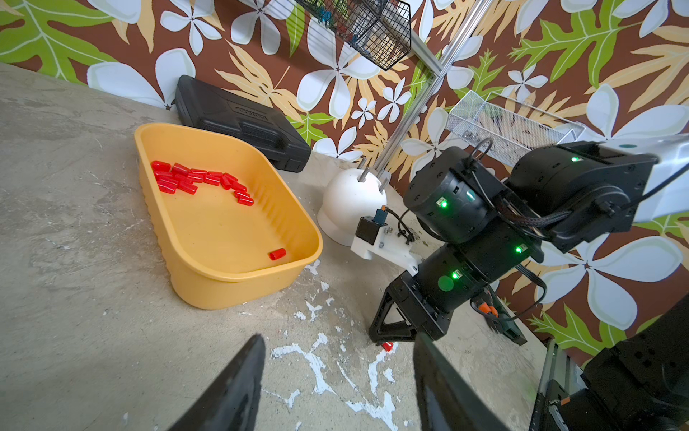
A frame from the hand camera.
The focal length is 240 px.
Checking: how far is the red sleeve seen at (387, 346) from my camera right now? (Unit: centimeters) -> Roughly 31.8 centimeters.
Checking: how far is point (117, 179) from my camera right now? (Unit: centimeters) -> Roughly 29.1 centimeters.
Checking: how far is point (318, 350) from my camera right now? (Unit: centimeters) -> Roughly 26.5 centimeters.
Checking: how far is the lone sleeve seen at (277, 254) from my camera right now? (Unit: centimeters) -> Roughly 32.4 centimeters.
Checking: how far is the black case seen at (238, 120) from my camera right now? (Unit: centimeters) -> Roughly 44.5 centimeters.
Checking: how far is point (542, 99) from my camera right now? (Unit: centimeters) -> Roughly 65.5 centimeters.
